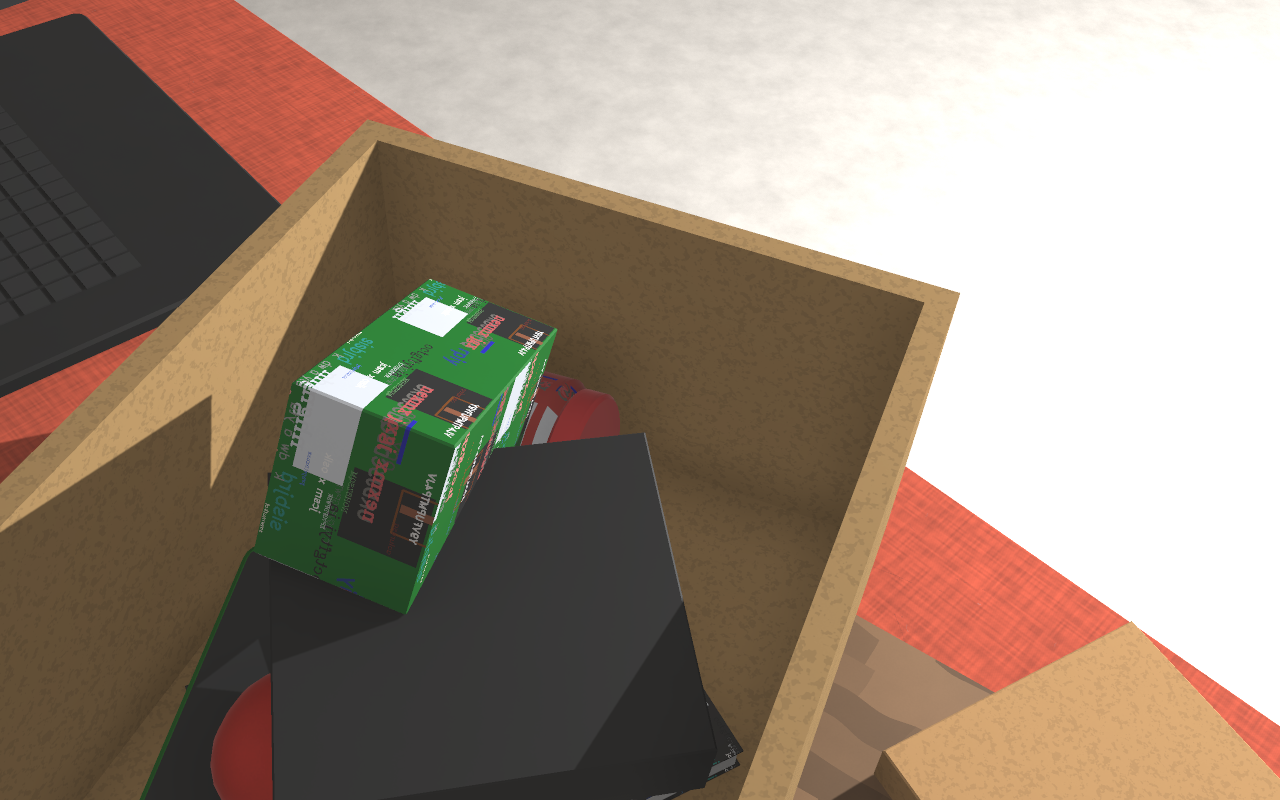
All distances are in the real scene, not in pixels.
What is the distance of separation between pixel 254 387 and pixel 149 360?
0.253ft

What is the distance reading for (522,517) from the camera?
486mm

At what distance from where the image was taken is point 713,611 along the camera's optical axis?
0.63m

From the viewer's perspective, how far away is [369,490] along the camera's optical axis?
44.0cm

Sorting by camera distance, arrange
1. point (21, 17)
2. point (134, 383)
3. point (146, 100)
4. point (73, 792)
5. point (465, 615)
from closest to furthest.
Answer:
point (465, 615) < point (134, 383) < point (73, 792) < point (146, 100) < point (21, 17)

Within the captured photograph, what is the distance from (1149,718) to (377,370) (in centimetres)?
38.6

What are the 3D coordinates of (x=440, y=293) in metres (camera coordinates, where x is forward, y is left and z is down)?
(0.537, 0.086, -0.046)

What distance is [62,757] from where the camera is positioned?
0.52 m

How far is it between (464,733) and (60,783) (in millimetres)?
212

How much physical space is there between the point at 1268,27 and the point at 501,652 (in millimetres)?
2505

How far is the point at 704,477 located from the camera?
68.8 centimetres

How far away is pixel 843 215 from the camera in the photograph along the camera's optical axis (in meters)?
1.97

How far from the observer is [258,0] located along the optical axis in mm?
2320

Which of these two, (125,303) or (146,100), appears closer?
(125,303)

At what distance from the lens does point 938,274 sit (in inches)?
74.05

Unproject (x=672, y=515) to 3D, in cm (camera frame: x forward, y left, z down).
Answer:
(67.3, -1.7, 6.2)

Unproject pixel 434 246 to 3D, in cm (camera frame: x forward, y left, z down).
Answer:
(64.6, 10.6, -7.9)

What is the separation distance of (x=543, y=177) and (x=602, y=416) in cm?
12.1

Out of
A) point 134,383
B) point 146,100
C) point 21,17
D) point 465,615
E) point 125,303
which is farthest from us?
point 21,17

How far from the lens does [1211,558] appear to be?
153.7 centimetres

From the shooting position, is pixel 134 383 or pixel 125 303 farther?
pixel 125 303

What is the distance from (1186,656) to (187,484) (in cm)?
124.1
